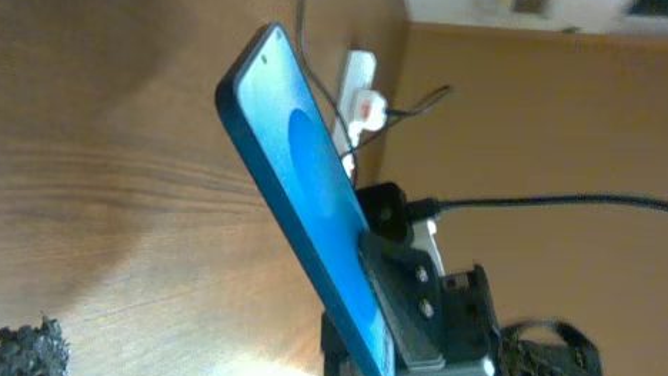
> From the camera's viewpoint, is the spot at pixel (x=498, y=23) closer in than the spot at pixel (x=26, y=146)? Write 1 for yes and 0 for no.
0
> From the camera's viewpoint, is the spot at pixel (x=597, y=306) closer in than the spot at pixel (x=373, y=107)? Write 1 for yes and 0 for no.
0
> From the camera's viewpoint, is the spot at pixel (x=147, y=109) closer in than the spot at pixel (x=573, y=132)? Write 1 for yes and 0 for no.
1
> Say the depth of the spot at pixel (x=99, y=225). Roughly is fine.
10 inches
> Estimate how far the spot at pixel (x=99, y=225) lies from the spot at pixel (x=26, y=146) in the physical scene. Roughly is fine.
3 inches
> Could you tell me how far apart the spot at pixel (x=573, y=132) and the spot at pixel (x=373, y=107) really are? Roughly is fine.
20 inches
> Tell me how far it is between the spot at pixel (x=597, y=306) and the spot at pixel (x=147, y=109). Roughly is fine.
35 inches
